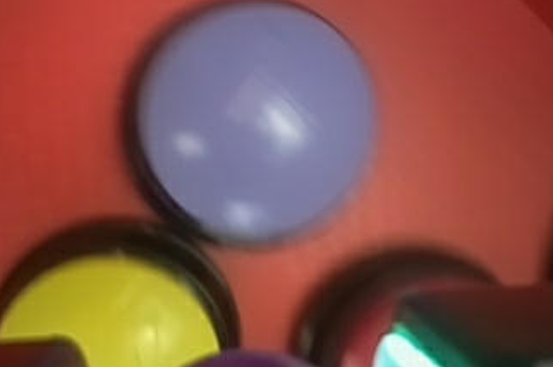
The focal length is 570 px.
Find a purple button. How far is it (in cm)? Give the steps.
Pixel: (255, 120)
Opposite edges: (161, 40), (343, 202)
Size in pixels = √((343 − 161)² + (202 − 40)²) = 244 px
True size ≈ 7.4 cm
Distance = focal length × true size ÷ size in pixels = 570 × 7.4 ÷ 244 = 17.3 cm
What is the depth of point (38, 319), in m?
0.165
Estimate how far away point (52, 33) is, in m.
0.187
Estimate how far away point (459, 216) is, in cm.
20.7
